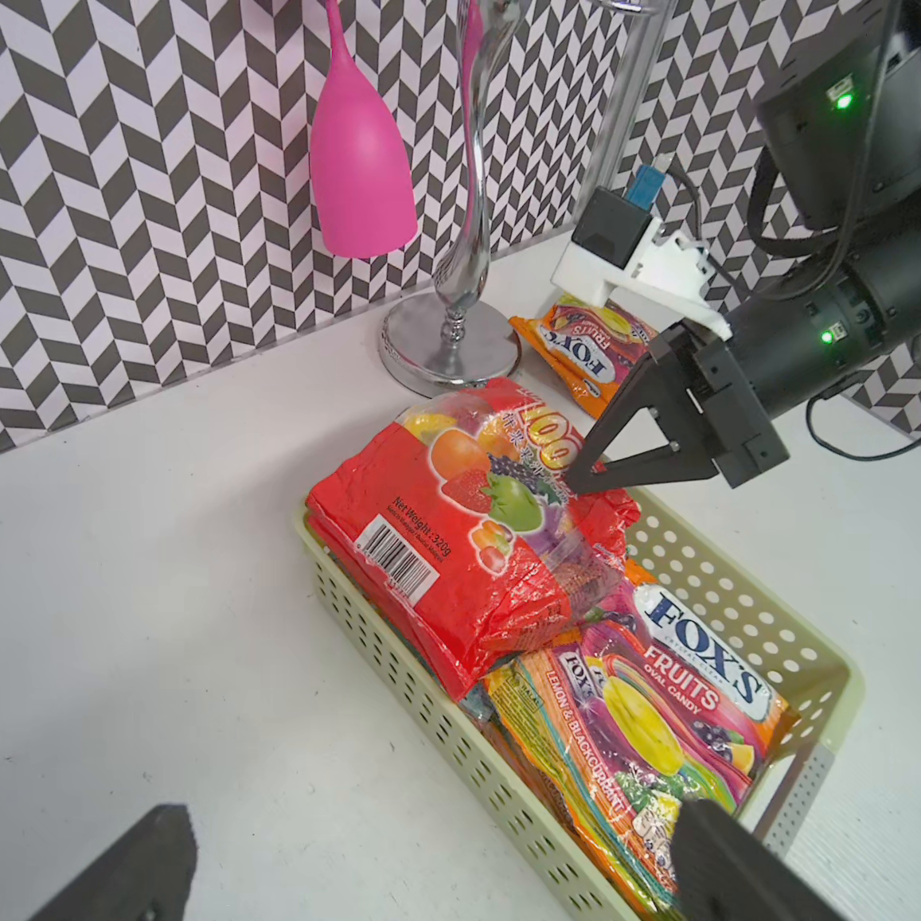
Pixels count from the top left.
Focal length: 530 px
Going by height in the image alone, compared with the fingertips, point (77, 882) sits lower.
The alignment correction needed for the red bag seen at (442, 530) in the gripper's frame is 0.023 m right and 0.060 m down.
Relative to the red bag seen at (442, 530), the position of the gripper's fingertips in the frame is lower.
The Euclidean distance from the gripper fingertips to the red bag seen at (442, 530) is 0.211 m.
